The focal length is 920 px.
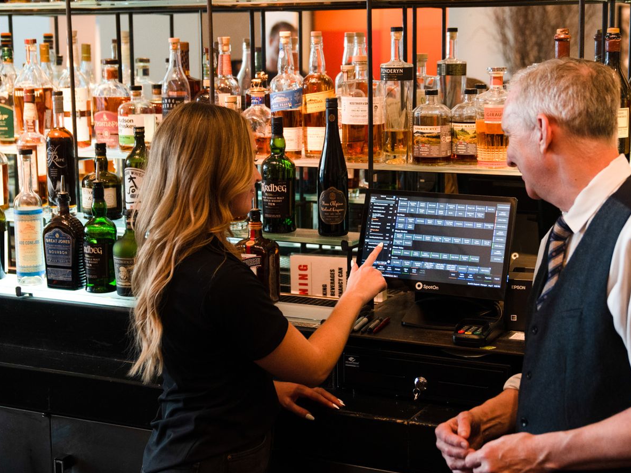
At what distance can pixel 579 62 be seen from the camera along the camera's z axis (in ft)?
5.22

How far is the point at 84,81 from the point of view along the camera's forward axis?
3372 mm

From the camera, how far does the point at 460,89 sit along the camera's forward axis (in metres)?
2.67

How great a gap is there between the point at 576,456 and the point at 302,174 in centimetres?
220

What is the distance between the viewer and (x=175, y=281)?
1824mm

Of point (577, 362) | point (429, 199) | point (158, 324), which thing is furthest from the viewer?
point (429, 199)

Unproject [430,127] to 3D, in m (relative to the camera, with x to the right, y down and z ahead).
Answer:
(0.32, -0.30, 2.50)

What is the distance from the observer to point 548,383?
1610mm

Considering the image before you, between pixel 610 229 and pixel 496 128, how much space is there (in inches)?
38.4

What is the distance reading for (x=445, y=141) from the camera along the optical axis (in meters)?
2.50

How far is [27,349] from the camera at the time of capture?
294 cm

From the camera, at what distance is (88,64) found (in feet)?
11.0

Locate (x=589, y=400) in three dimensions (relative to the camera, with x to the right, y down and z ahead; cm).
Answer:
(46, 28, 154)

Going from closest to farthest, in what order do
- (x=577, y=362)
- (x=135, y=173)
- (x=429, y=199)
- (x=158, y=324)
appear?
1. (x=577, y=362)
2. (x=158, y=324)
3. (x=429, y=199)
4. (x=135, y=173)

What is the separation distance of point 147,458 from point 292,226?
0.92 meters

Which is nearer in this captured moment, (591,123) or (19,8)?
(591,123)

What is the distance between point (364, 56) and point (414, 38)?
0.30 m

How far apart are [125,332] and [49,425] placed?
0.34 m

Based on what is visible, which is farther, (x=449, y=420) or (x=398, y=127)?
(x=398, y=127)

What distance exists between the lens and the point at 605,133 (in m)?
1.57

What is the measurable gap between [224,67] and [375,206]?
886 millimetres

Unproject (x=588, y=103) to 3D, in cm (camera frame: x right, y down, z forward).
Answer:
(46, -23, 155)

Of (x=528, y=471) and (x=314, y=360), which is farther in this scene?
(x=314, y=360)
